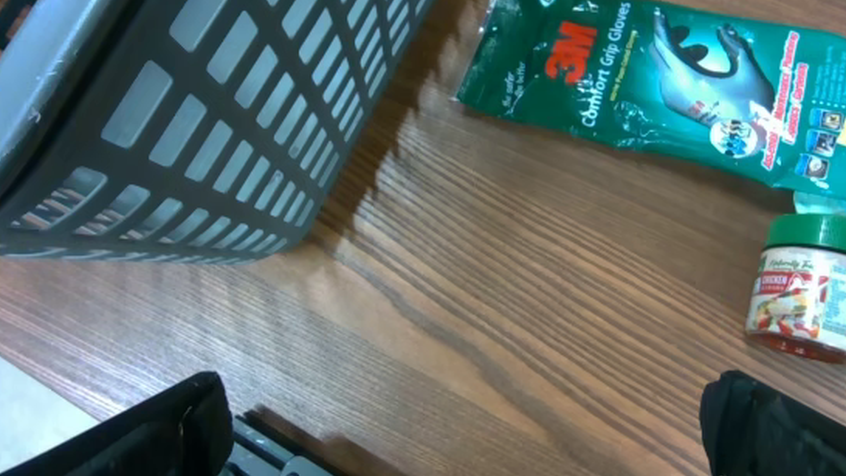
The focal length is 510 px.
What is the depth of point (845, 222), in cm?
31.2
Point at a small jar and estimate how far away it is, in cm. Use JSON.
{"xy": [815, 296], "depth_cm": 30.4}
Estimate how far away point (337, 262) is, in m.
0.381
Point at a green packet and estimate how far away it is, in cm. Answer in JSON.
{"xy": [732, 92], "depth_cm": 36.9}
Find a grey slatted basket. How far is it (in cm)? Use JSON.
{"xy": [182, 165], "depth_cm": 18.8}
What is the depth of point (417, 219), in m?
0.387
